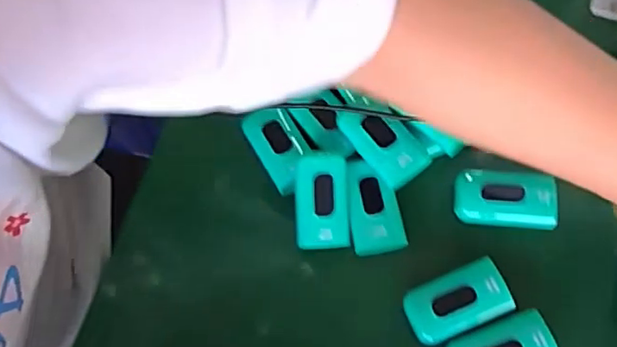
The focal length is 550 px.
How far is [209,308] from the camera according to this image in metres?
0.39

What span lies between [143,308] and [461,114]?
0.26 m

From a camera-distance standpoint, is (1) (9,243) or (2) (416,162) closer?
(1) (9,243)

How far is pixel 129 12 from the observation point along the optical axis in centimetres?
20.5

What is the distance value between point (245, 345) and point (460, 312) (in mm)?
147

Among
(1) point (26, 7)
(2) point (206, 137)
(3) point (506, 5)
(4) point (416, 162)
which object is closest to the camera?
(1) point (26, 7)

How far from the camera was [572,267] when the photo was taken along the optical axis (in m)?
0.48

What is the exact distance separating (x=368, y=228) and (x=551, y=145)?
0.486 feet

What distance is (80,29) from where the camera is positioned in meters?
0.20

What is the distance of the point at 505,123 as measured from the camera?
0.862ft

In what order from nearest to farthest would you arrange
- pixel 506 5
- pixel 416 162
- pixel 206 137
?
pixel 506 5 → pixel 416 162 → pixel 206 137

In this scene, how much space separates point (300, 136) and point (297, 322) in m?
0.13

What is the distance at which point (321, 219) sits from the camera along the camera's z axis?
14.88 inches

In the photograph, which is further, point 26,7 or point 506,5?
point 506,5

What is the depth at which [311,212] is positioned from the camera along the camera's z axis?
1.240ft

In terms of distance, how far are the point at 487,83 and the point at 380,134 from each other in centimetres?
13.3

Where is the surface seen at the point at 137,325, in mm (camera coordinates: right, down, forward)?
(-119, 107, 388)

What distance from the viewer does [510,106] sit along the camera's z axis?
0.842 ft

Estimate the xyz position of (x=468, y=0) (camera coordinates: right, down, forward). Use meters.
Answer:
(0.071, -0.077, 0.244)

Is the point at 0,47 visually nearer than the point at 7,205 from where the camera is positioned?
Yes

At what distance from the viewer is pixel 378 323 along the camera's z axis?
0.38m

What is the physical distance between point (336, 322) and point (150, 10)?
0.833 feet

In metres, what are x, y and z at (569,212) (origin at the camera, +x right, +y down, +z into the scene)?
(0.225, 0.034, 0.474)
